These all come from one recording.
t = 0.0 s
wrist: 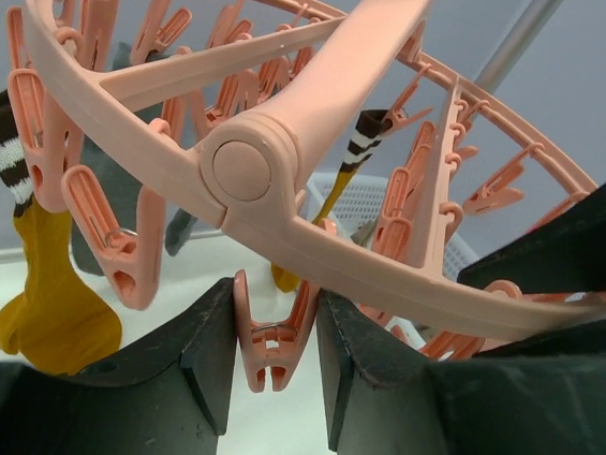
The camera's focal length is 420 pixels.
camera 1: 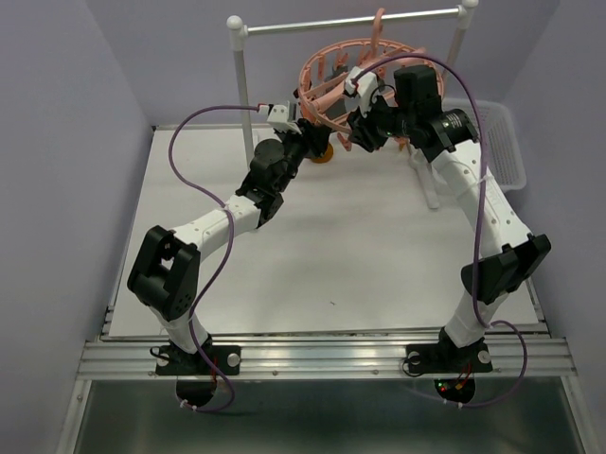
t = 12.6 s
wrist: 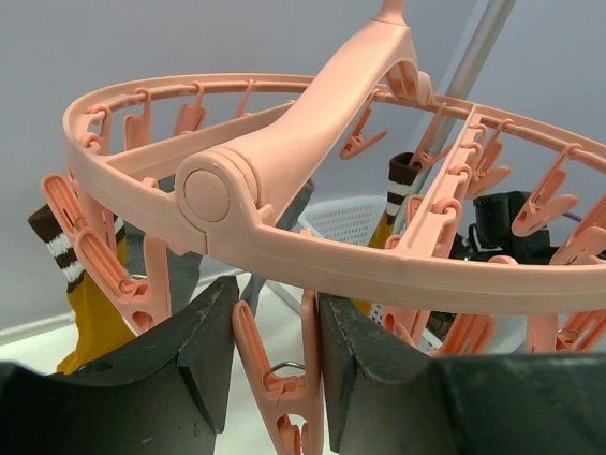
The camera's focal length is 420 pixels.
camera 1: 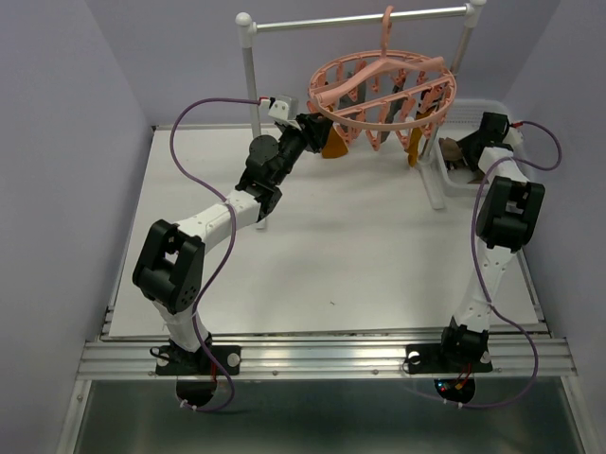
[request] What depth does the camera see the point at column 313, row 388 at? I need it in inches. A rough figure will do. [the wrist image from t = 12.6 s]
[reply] About 5 inches.
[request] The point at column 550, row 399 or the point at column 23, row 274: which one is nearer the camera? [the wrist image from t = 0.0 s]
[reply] The point at column 550, row 399.
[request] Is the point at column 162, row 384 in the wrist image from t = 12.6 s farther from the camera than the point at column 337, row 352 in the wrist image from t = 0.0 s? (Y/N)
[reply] N.
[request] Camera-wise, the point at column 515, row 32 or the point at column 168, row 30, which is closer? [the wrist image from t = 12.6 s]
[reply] The point at column 168, row 30.
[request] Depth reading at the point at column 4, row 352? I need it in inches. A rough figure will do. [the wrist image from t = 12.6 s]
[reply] About 17 inches.
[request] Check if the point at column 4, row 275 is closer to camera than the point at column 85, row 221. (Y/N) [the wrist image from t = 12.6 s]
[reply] N.
